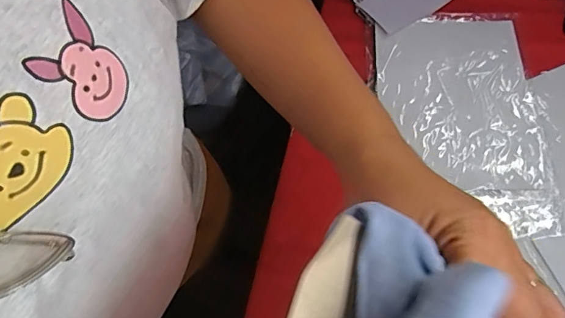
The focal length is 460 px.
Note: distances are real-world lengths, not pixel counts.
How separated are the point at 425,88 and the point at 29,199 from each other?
0.52 meters

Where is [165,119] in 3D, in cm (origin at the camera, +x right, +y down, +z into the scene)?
(-6.8, -2.4, 27.6)

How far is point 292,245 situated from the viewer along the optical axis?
559 millimetres

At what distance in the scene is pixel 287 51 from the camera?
32.4cm

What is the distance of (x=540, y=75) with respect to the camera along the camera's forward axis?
2.005ft

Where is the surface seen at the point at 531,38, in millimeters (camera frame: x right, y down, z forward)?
(363, -175, 629)

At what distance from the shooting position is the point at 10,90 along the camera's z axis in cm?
19.8

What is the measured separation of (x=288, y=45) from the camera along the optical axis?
1.062 ft

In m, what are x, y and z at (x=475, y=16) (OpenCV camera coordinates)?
(0.290, -0.214, 0.651)

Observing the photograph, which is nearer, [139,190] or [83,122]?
[83,122]

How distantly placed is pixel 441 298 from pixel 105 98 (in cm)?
18.1

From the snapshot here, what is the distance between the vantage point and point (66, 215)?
0.24m

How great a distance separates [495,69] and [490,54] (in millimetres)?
26

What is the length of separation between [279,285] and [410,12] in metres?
0.42

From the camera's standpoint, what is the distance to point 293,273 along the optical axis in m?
0.55

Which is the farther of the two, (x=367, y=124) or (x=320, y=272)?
(x=367, y=124)

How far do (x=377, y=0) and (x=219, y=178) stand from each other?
0.36 m

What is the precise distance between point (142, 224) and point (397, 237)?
17.1 cm

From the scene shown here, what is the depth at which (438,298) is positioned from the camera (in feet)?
0.53

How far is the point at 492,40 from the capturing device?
2.076 feet

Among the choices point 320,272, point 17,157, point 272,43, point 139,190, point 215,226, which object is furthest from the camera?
point 215,226

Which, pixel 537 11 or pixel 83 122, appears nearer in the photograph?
pixel 83 122

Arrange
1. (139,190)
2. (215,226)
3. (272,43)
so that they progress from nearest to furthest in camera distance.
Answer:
(139,190)
(272,43)
(215,226)
